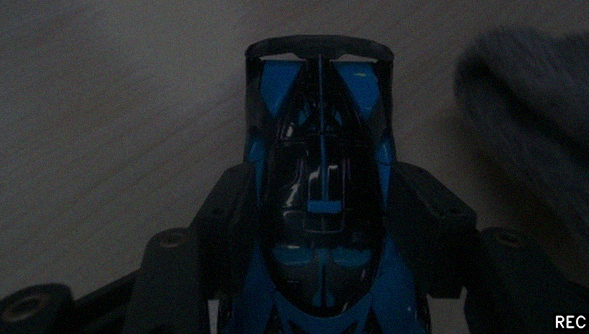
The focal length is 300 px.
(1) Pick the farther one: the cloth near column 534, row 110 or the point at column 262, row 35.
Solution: The point at column 262, row 35.
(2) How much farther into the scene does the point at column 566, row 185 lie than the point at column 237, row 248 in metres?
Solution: 0.029 m.
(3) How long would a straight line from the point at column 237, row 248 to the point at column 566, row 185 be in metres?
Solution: 0.108 m.
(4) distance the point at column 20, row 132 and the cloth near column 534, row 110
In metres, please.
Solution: 0.233 m.
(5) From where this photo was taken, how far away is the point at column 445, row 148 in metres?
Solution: 0.154 m.
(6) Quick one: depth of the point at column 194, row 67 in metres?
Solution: 0.179 m.
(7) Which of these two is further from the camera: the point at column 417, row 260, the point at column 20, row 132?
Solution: The point at column 20, row 132.
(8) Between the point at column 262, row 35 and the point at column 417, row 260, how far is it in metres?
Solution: 0.169 m.
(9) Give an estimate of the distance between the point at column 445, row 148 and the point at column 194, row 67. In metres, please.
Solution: 0.147 m.
